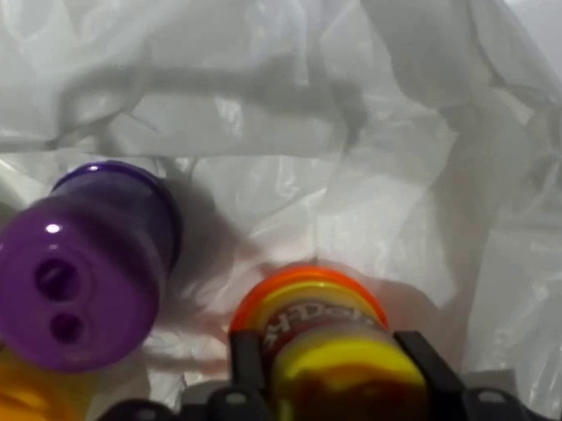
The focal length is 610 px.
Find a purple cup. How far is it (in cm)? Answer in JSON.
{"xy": [80, 257], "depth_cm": 14.2}
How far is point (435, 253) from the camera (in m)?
0.179
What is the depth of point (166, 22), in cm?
15.0
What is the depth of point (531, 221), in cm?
15.1
